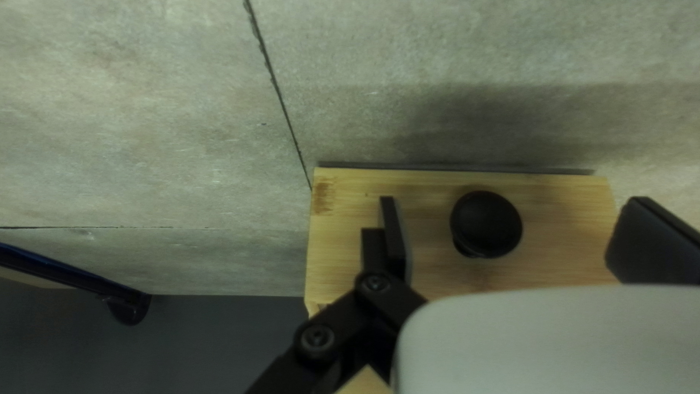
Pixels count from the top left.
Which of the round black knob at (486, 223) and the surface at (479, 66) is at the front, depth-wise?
The surface at (479, 66)
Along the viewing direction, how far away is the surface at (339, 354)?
9.4cm
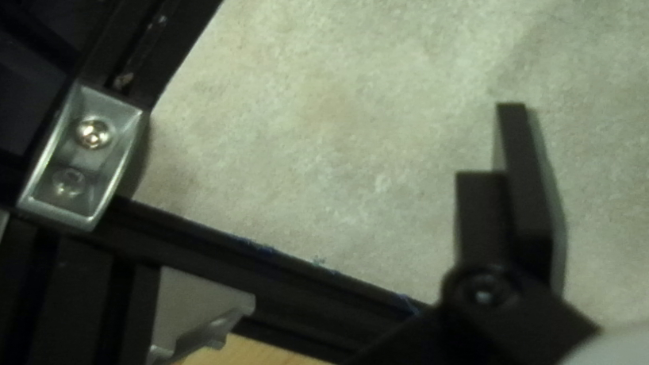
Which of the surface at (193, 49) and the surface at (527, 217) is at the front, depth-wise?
The surface at (527, 217)
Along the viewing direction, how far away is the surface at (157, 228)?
24.2cm
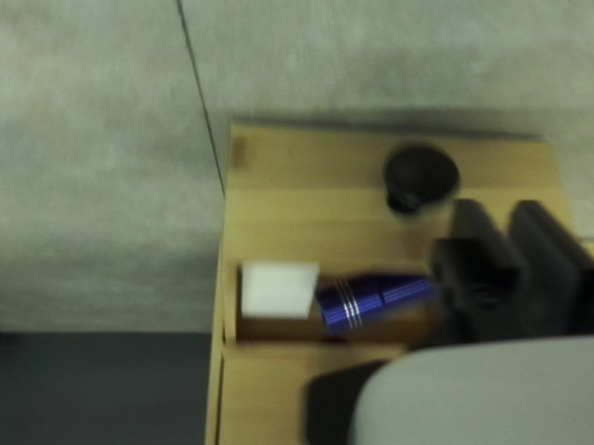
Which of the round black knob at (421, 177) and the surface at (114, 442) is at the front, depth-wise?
The round black knob at (421, 177)
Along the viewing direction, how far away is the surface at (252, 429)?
30.1cm
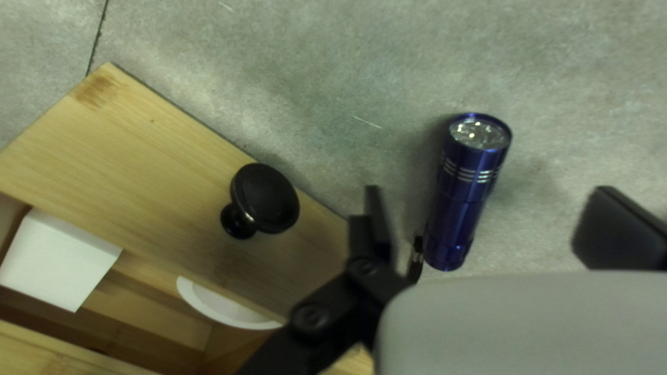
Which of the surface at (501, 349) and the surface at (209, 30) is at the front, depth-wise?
The surface at (501, 349)
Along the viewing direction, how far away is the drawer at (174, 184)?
14.7cm
